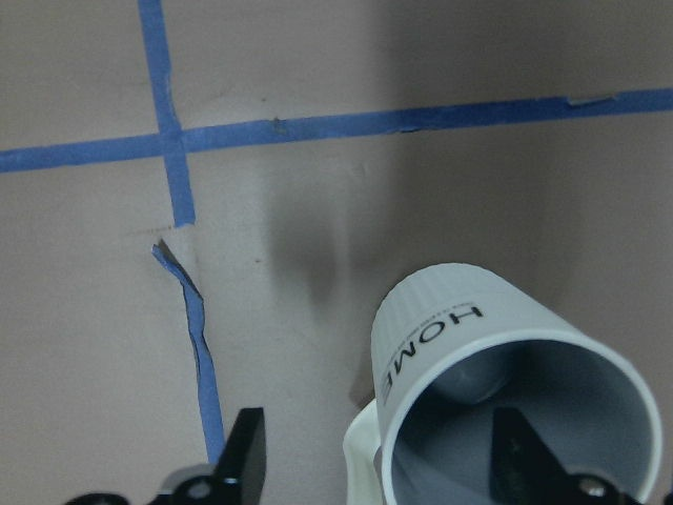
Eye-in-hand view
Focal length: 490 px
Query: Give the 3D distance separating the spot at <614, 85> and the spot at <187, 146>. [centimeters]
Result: Roughly 19.0 cm.
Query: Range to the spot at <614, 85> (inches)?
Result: I'd estimate 8.4 in.
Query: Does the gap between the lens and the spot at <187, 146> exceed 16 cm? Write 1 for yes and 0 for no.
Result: 1
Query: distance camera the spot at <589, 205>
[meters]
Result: 0.225 m from the camera.
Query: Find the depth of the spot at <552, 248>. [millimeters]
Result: Looks like 229 mm.
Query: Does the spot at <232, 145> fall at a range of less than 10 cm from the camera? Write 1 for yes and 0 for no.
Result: 0
